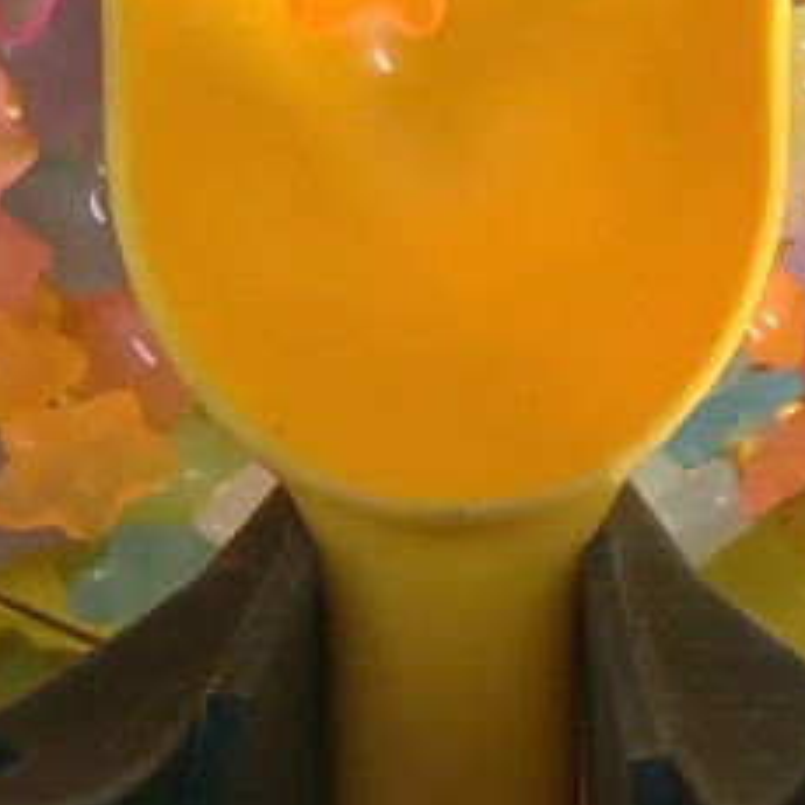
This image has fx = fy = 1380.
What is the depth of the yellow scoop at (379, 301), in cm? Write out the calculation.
Actual size ~ 5.3 cm
Endpoints: (145, 301), (750, 301)
Size in the image = 750 - 145 = 605 px
Depth = focal length * actual size / size in the image = 1380 * 5.3 / 605 = 12.1 cm
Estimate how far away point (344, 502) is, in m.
0.113
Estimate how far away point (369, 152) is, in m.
0.124
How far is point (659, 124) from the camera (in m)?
0.125
